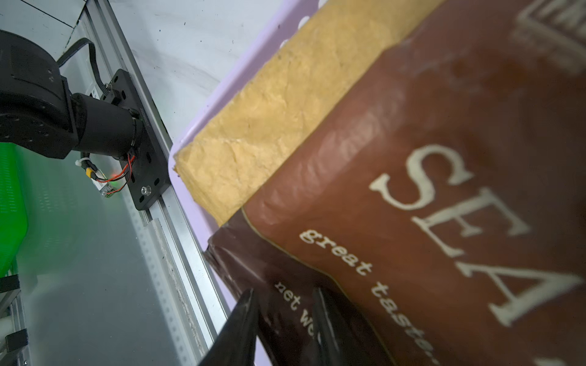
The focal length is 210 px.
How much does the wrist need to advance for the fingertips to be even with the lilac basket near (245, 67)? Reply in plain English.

7.3 cm more.

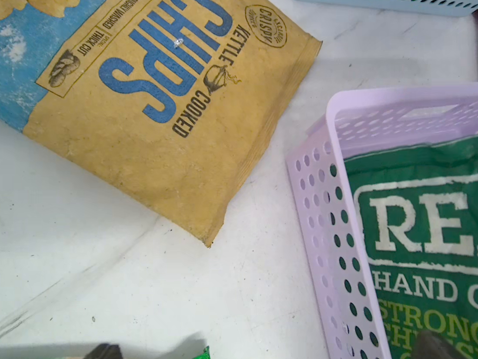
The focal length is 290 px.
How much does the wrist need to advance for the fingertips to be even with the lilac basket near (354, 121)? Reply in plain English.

14.9 cm more.

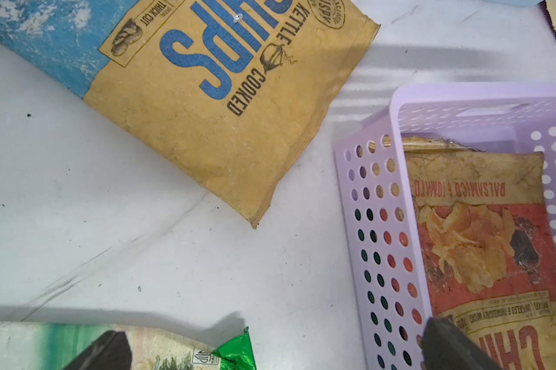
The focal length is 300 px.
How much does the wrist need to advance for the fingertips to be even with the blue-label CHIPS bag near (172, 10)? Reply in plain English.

16.3 cm more.

